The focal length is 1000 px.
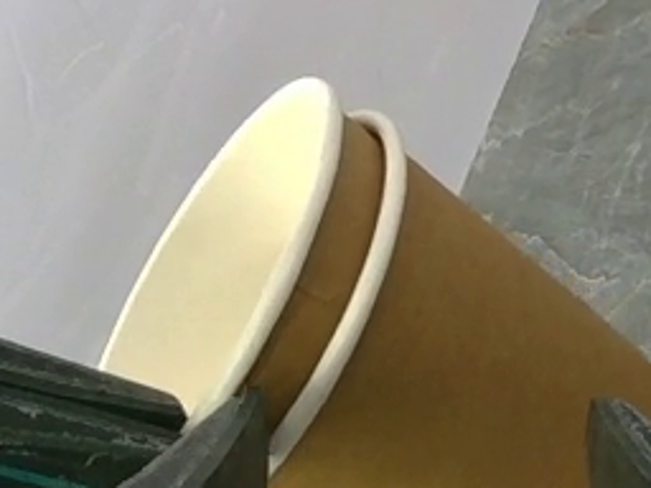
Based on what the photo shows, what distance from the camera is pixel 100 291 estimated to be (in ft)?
1.58

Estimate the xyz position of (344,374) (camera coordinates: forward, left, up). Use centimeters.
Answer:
(15.1, -0.3, -2.0)

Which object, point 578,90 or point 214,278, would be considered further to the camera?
point 578,90

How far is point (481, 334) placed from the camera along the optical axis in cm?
16.5

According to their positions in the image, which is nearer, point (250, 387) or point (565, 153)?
point (250, 387)

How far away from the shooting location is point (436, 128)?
490 millimetres

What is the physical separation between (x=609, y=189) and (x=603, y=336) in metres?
0.14

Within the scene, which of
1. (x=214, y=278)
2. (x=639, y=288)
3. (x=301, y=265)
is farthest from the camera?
(x=639, y=288)

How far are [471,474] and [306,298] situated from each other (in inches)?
1.77

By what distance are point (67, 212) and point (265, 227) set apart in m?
0.28

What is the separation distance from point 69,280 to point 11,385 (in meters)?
0.34

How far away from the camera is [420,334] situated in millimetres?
157

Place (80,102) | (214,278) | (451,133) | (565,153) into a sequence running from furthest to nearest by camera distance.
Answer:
(451,133), (80,102), (565,153), (214,278)

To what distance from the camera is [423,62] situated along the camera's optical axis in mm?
481

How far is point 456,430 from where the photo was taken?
16.2 centimetres

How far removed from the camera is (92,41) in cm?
44.9

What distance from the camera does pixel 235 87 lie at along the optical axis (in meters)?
0.47

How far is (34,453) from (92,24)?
34.0cm

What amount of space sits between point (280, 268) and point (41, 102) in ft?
1.09

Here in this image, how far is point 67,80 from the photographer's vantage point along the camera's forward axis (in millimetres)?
452

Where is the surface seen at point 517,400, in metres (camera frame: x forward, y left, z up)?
(0.168, -0.033, -0.027)

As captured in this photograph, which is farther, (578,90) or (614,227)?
(578,90)

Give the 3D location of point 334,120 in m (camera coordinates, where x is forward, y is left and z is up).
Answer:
(0.163, -0.002, 0.020)
